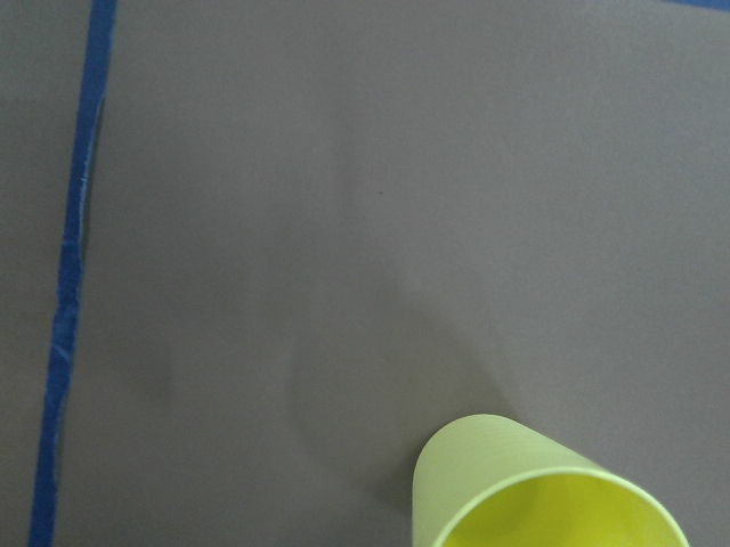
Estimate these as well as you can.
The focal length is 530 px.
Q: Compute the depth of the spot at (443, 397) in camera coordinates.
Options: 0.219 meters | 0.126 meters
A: 0.219 meters
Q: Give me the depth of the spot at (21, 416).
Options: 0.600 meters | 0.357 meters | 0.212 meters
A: 0.212 meters
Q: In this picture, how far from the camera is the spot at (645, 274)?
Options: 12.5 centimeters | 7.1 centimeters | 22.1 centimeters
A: 22.1 centimeters
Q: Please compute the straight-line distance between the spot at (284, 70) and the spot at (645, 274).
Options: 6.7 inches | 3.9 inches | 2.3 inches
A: 6.7 inches
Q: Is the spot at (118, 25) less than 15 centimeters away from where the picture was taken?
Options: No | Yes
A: No
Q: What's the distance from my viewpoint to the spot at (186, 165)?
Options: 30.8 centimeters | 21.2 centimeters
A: 21.2 centimeters
